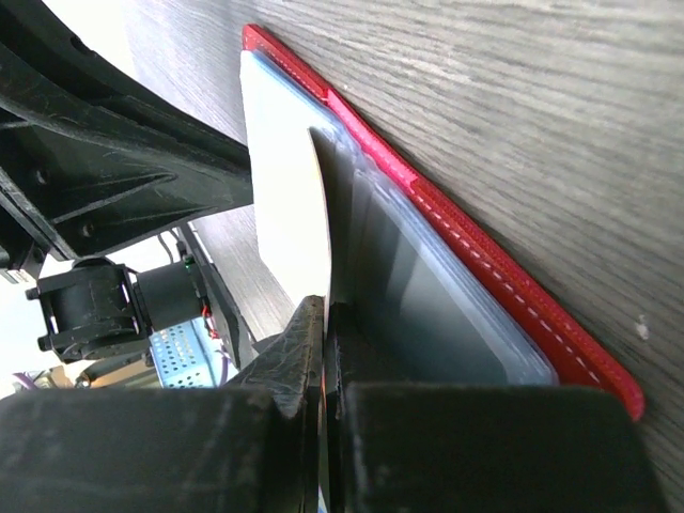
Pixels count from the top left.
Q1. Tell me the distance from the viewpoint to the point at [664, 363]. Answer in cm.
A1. 6.5 centimeters

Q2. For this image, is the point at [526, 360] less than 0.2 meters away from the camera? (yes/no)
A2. yes

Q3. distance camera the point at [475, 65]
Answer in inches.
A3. 3.1 inches

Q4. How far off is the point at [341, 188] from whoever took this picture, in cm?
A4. 13.2 centimeters

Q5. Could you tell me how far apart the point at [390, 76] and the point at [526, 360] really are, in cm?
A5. 6.5 centimeters

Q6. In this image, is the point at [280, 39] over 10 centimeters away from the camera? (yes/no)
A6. yes

